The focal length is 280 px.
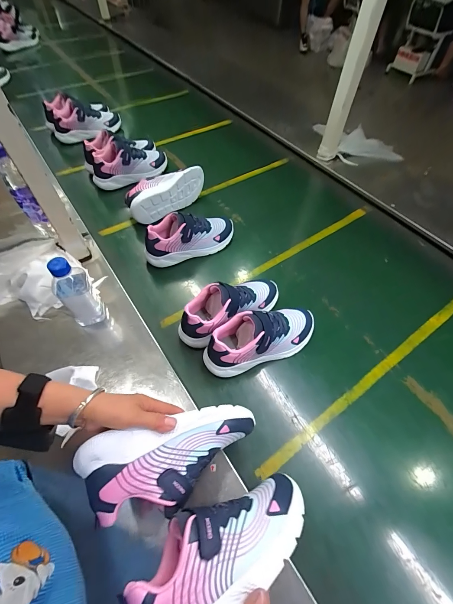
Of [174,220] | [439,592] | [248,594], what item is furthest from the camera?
[174,220]

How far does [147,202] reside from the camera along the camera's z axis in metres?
0.744

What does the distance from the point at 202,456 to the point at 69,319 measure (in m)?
0.412

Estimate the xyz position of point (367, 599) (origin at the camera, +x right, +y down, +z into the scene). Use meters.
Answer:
(0.192, 0.405, 0.373)

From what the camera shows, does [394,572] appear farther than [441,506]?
No

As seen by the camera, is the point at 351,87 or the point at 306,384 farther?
the point at 351,87

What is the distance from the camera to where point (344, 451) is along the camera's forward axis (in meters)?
0.485

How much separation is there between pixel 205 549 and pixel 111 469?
13.5cm

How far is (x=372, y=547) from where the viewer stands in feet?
1.323

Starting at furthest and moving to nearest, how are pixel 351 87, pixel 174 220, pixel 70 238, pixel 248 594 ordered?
pixel 351 87 → pixel 174 220 → pixel 70 238 → pixel 248 594

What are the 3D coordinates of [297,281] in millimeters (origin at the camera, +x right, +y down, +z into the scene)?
(197, -56, 777)

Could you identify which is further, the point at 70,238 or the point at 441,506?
the point at 70,238

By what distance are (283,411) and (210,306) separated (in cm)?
25.2

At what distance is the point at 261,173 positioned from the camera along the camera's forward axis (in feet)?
3.119

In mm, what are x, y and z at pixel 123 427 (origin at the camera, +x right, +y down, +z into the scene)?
(-126, 153, 339)

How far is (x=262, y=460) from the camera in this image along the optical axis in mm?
476

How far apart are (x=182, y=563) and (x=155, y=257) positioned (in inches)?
22.28

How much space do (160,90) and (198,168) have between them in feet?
2.546

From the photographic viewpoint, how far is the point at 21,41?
1.317 meters

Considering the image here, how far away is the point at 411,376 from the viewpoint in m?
0.562

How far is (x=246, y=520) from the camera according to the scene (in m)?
0.320

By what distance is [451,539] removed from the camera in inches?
16.18

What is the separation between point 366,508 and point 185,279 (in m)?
0.603
